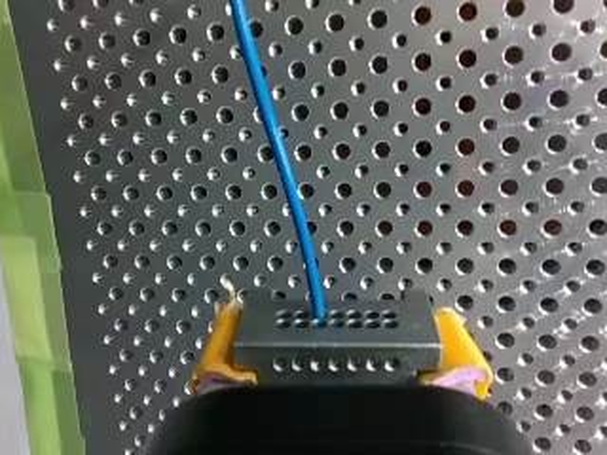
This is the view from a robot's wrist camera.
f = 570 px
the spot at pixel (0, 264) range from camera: 36.0 cm
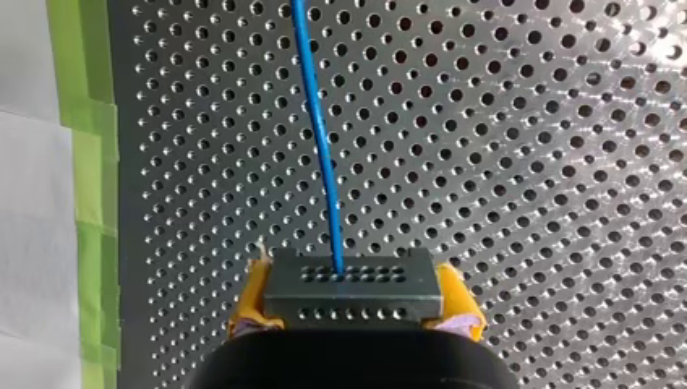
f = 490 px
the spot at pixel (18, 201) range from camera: 43.8 cm
